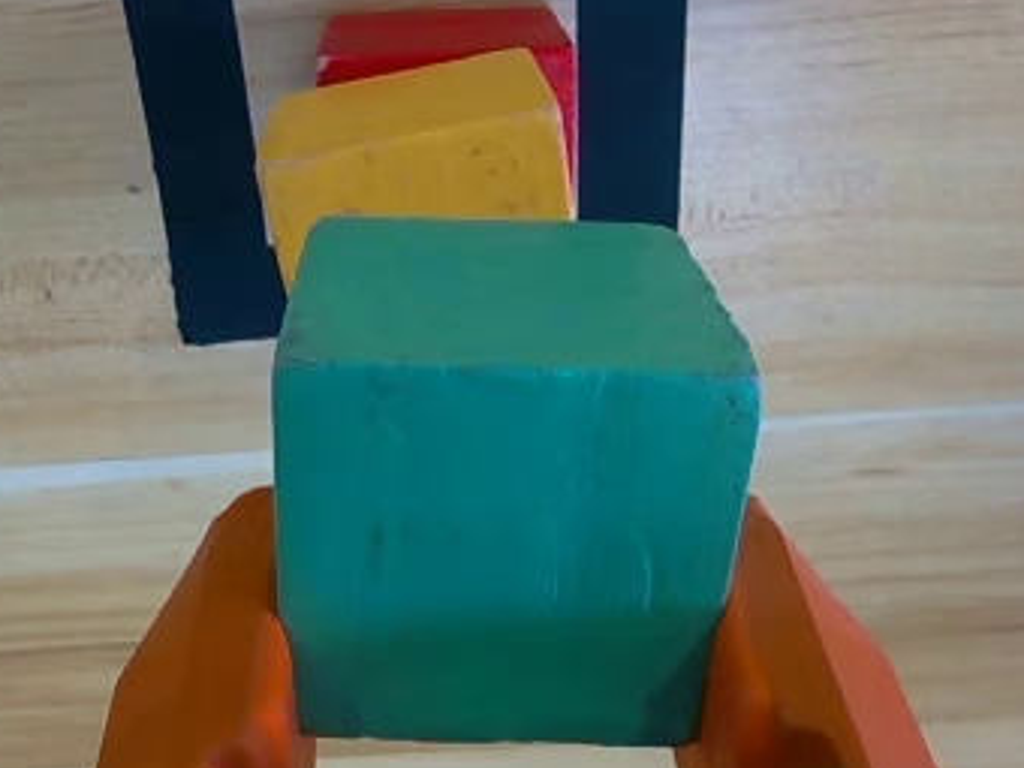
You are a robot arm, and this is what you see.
the green cube breadth	4.0 centimetres.
